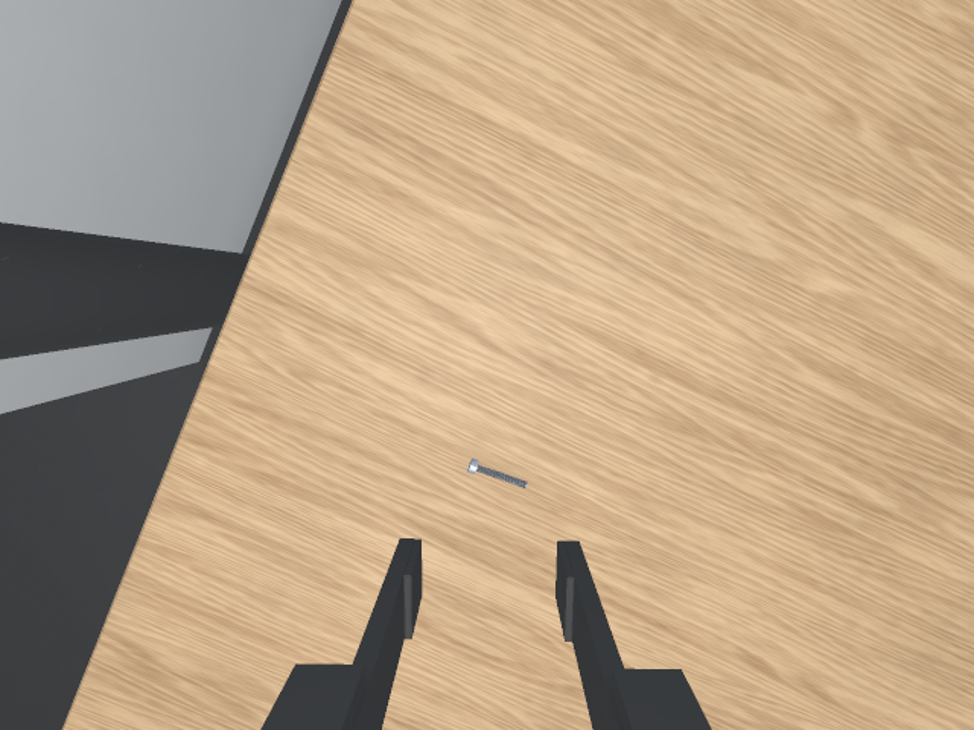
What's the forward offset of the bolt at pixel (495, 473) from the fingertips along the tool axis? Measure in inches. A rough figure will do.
Around 3 in
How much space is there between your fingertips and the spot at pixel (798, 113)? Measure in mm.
Around 241 mm
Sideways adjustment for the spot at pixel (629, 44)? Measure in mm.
63 mm to the right
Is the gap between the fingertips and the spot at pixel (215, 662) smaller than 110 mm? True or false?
False
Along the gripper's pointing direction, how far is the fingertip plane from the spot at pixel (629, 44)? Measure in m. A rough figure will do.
Around 0.07 m
